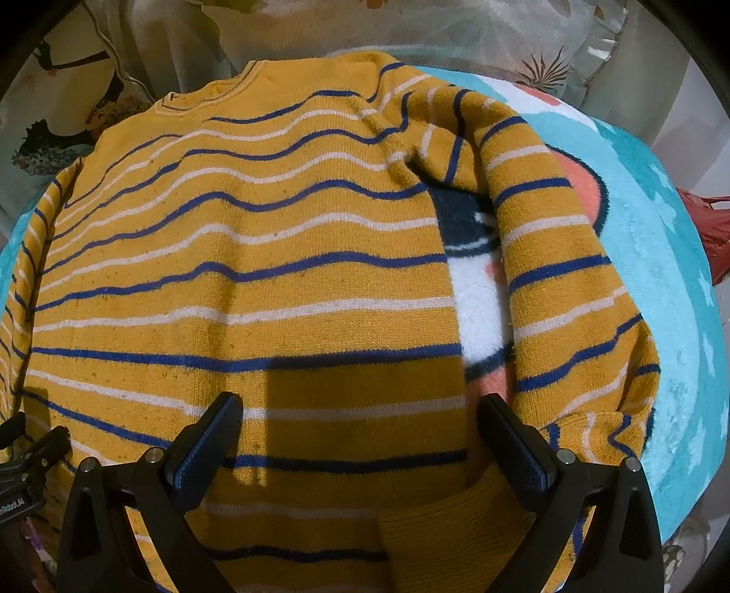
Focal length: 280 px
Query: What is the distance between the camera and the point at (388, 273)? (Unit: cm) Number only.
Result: 12
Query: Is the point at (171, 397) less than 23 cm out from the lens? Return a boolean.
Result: True
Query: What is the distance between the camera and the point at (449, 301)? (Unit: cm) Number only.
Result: 11
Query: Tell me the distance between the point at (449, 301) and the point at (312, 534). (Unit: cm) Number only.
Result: 11
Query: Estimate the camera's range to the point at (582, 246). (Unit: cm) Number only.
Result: 10
